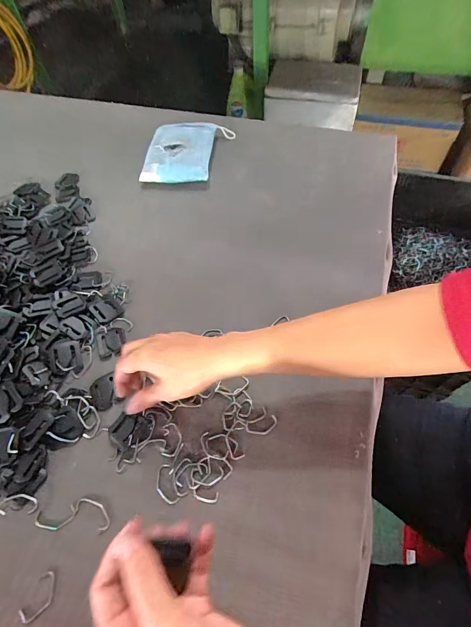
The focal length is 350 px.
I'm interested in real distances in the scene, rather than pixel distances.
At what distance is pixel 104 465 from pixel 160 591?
0.621ft

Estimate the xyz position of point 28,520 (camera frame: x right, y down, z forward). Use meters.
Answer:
(-0.196, 0.196, 0.329)

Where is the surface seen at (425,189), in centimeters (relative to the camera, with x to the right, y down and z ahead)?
(39.2, -25.6, 71.6)

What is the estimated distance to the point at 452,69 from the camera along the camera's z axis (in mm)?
1746

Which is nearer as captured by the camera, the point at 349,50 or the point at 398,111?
the point at 398,111

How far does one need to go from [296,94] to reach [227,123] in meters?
0.96

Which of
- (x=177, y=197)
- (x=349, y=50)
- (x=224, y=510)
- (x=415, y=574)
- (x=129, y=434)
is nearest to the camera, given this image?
(x=224, y=510)

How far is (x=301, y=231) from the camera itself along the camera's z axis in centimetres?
58.9

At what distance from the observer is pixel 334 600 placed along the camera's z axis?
0.953ft

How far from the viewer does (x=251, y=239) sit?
60.0cm

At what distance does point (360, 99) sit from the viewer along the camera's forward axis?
1.57 m

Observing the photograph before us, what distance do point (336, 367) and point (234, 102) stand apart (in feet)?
5.53

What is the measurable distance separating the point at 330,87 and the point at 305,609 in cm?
201.8

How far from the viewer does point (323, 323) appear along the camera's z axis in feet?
1.03

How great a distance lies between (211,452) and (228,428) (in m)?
0.03

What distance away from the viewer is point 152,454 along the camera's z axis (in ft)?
1.17

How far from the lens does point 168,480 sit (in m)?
0.34

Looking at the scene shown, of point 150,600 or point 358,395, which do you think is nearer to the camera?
point 150,600

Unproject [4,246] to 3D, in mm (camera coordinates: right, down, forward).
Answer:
(-349, -101, 524)

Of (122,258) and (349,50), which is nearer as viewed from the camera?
(122,258)

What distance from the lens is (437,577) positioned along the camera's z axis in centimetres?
40.5

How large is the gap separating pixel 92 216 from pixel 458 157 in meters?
1.75

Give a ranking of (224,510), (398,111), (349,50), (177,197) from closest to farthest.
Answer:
1. (224,510)
2. (177,197)
3. (398,111)
4. (349,50)
